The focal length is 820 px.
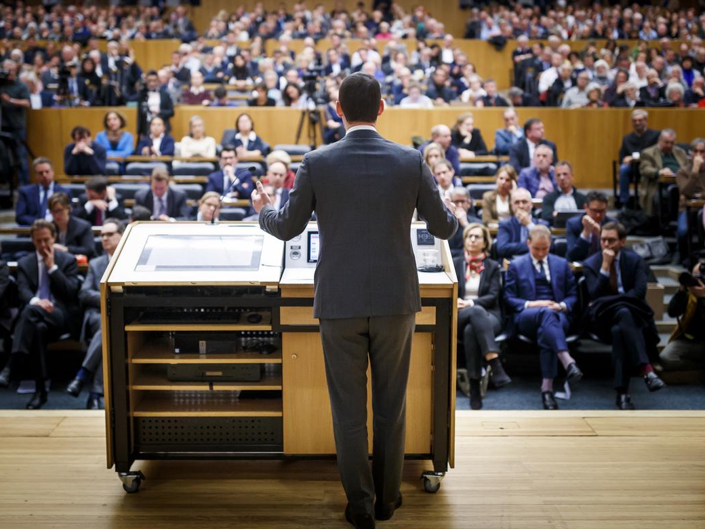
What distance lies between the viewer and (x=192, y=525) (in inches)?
101

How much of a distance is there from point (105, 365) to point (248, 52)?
932 centimetres

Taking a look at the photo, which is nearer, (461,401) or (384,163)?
(384,163)

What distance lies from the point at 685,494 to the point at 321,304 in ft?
4.79

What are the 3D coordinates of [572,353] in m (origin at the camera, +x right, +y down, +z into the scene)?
(1.31, 0.53, 4.93)

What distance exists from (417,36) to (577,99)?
448cm

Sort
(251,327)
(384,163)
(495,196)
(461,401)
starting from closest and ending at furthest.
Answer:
(384,163)
(251,327)
(461,401)
(495,196)

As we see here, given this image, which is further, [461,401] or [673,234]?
[673,234]

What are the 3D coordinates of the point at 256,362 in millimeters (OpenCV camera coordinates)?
(-337, 344, 2861)

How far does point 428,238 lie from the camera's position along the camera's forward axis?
2.95 meters

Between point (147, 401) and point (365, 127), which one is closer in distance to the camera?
point (365, 127)

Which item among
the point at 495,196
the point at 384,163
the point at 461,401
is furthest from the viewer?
the point at 495,196

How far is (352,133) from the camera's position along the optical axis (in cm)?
242

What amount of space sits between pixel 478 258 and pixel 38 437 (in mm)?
2721

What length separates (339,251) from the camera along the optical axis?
2.38 meters

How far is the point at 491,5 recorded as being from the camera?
1537cm

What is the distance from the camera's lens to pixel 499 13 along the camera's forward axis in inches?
569

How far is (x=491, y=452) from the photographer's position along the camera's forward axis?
3175 millimetres

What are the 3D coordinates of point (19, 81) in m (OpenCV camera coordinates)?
(-3.46, -1.91, 8.37)

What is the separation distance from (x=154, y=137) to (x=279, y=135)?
4.44 feet

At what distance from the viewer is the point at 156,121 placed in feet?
25.1

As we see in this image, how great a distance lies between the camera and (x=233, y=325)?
9.25 ft

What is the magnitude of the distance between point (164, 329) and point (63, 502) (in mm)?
672
